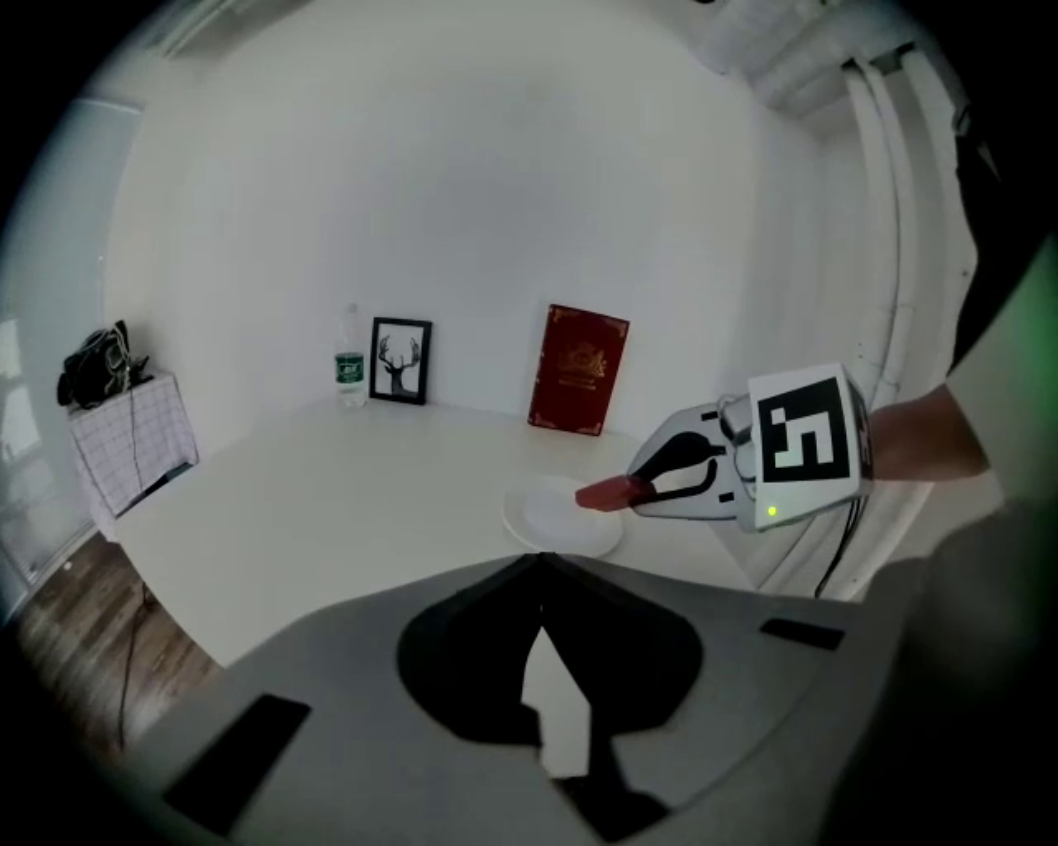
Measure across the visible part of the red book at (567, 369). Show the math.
Actual size: about 17.4 cm
Edges: (539, 364), (615, 379)
Apparent size = sqrt((615 - 539)^2 + (379 - 364)^2) = 77 px
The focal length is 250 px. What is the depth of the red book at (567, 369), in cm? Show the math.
Distance = focal length * actual size / apparent size = 250 * 17.4 / 77 = 56.5 cm
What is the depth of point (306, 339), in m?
0.543
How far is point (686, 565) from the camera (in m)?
0.243
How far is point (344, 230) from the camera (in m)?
0.444
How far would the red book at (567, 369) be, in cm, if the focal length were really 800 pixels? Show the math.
Distance = focal length * actual size / apparent size = 800 * 17.4 / 77 = 180.8 cm
